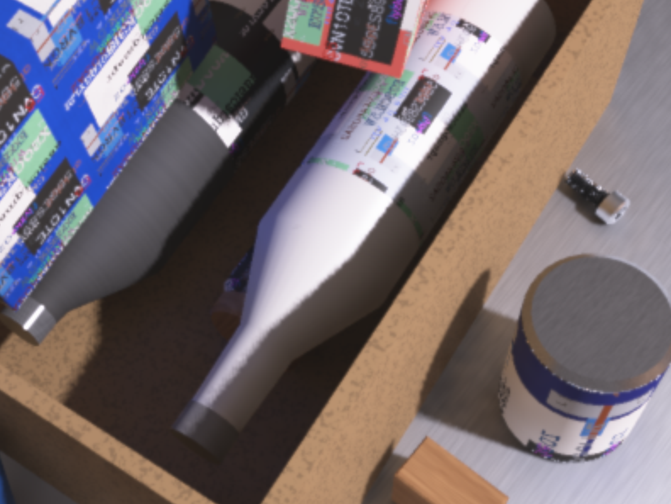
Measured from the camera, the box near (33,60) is 493 millimeters away.
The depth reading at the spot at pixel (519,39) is 627 millimeters.
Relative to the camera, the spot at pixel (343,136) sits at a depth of 595 millimeters.
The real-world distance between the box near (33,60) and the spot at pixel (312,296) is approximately 177 millimeters.
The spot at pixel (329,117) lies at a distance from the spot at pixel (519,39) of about 170 millimeters.
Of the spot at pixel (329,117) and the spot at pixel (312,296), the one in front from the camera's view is the spot at pixel (312,296).
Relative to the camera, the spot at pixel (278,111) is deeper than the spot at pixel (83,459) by 209 millimeters.
